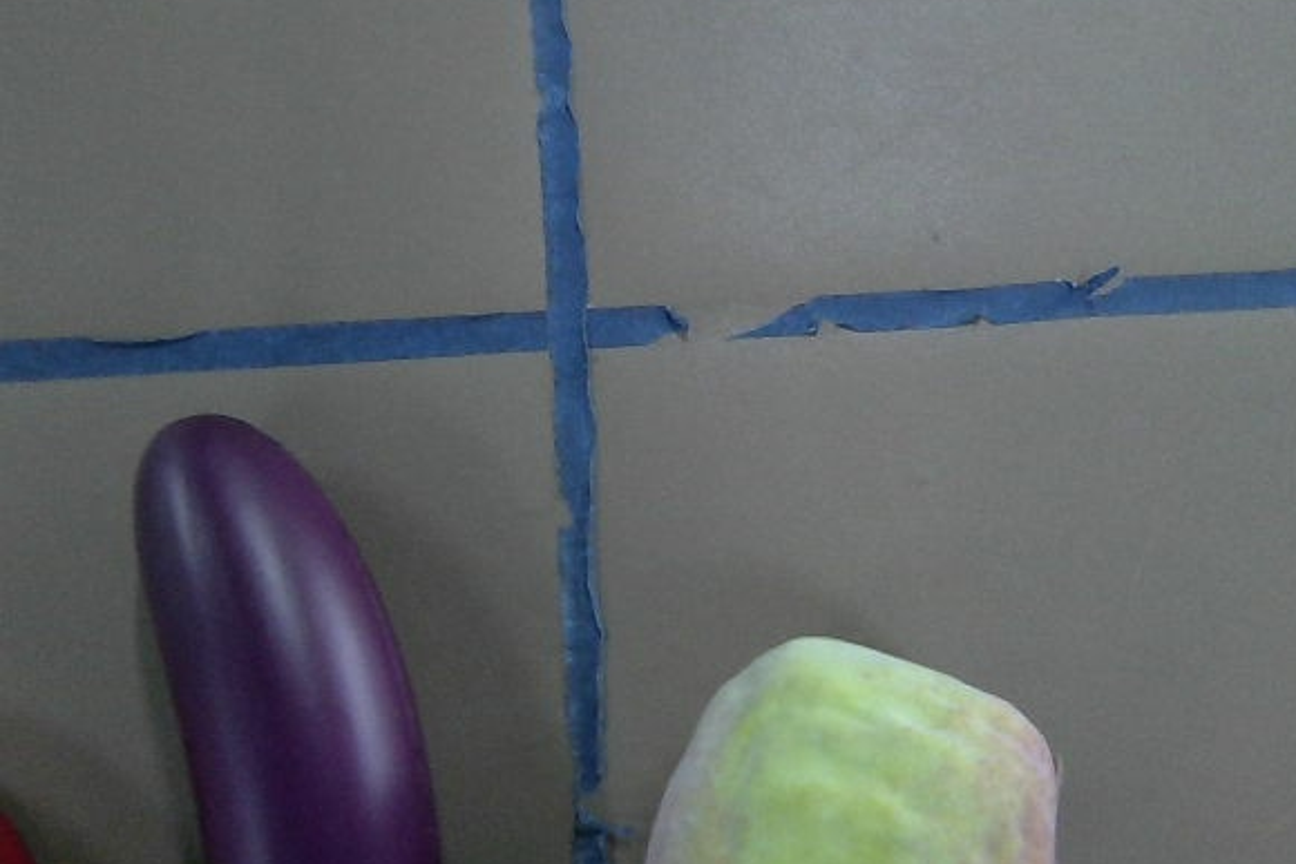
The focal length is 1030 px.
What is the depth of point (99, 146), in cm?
25.2
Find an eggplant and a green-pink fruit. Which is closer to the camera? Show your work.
Eggplant: pixel (305, 753), depth ≈ 19.2 cm
Green-pink fruit: pixel (861, 802), depth ≈ 15.8 cm
Comparison: 15.8 < 19.2
Answer: green-pink fruit
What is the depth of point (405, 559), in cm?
23.4
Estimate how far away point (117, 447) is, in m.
0.235
